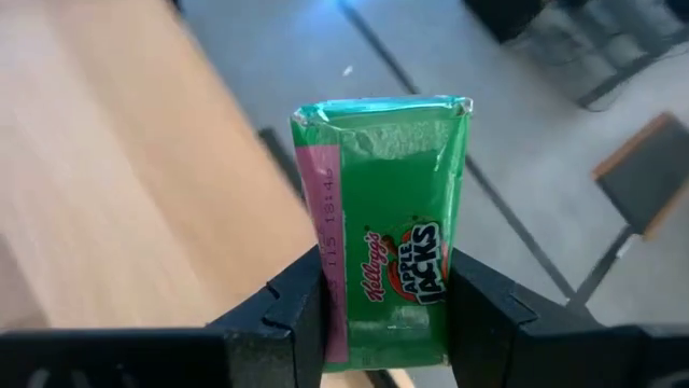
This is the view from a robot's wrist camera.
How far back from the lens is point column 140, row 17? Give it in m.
0.34
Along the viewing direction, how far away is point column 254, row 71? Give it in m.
1.62
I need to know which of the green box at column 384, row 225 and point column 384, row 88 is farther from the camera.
point column 384, row 88
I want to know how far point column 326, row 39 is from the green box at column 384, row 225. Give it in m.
1.98
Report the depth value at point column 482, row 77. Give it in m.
2.21
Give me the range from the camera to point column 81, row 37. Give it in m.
0.31
